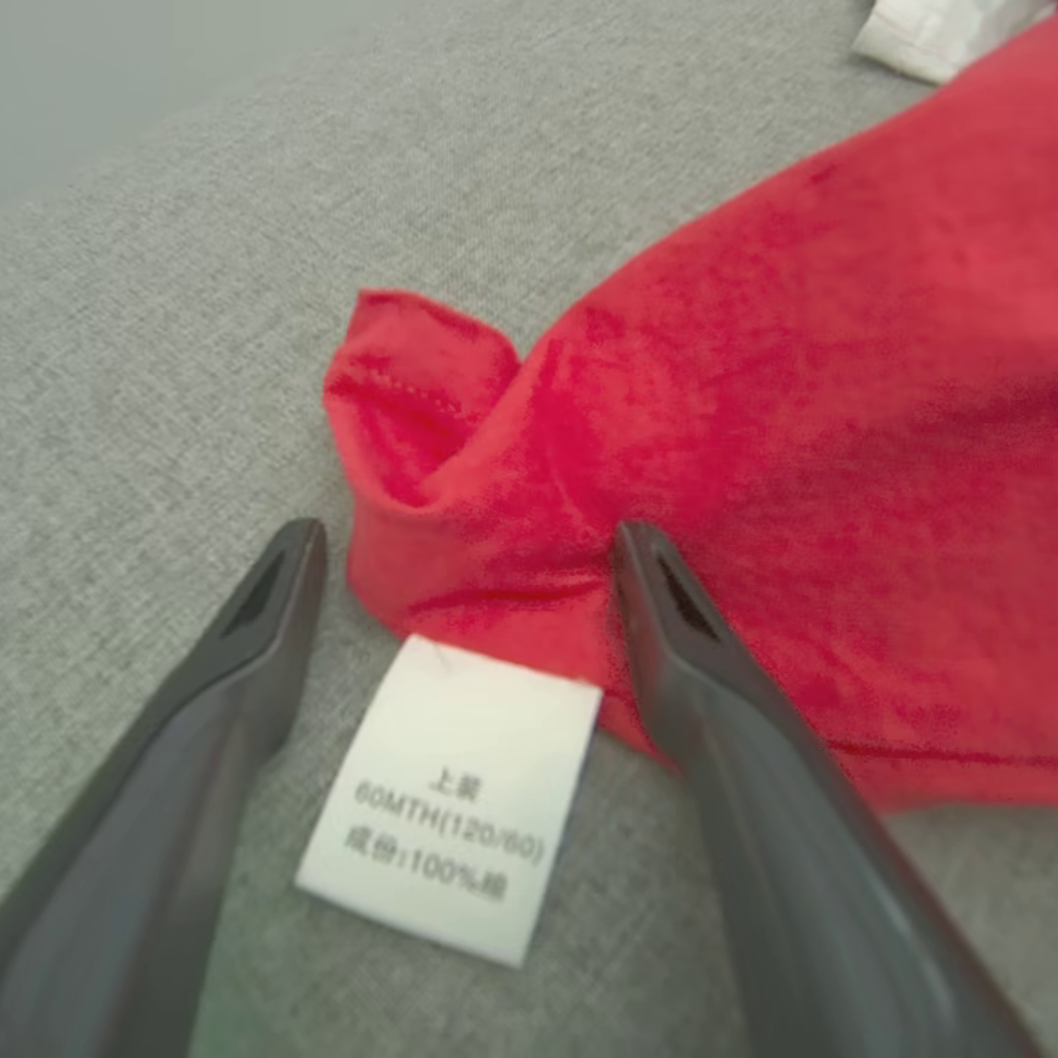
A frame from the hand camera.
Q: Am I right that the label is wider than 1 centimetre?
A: Yes
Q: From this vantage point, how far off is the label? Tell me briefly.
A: Roughly 8.5 centimetres from the viewpoint.
